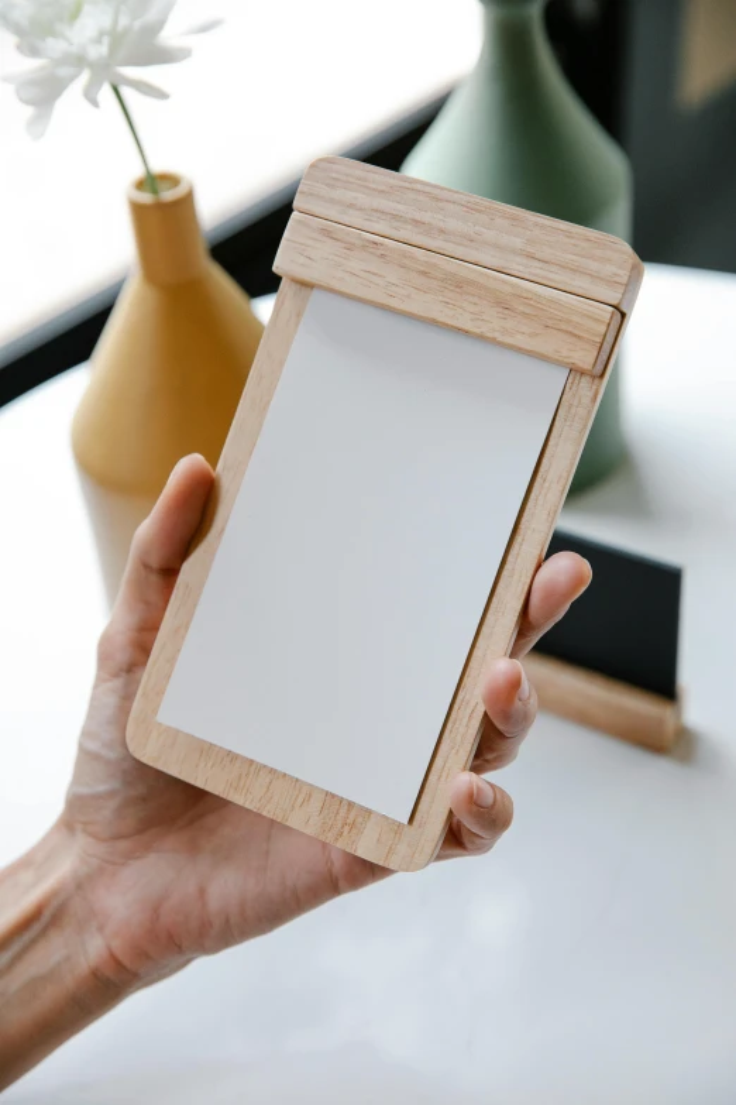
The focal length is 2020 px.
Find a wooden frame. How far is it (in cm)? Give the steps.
Pixel: (456, 294)
Edge pixels: (292, 824), (484, 203)
Size in pixels = sqrt((484 - 292)^2 + (824 - 203)^2) = 650 px
Physical size ≈ 19.6 cm
Distance = focal length * physical size / size in pixels = 2020 * 19.6 / 650 = 60.9 cm
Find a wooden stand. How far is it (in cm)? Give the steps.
Pixel: (605, 703)
Edge pixels: (525, 666), (677, 733)
Size in pixels = sqrt((677 - 525)^2 + (733 - 666)^2) = 166 px
Physical size ≈ 6.1 cm
Distance = focal length * physical size / size in pixels = 2020 * 6.1 / 166 = 74.2 cm
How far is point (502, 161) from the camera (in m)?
0.761
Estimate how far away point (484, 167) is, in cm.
76.5
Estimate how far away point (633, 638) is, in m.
0.728
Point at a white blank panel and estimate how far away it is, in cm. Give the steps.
Pixel: (361, 549)
Edge pixels: (281, 769), (442, 329)
Size in pixels = sqrt((442 - 281)^2 + (769 - 329)^2) = 469 px
Physical size ≈ 14.3 cm
Distance = focal length * physical size / size in pixels = 2020 * 14.3 / 469 = 61.6 cm
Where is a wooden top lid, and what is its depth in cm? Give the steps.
Pixel: (471, 230)
Edge pixels: (302, 179), (640, 281)
Size in pixels = sqrt((640 - 302)^2 + (281 - 179)^2) = 353 px
Physical size ≈ 10.6 cm
Distance = focal length * physical size / size in pixels = 2020 * 10.6 / 353 = 60.7 cm
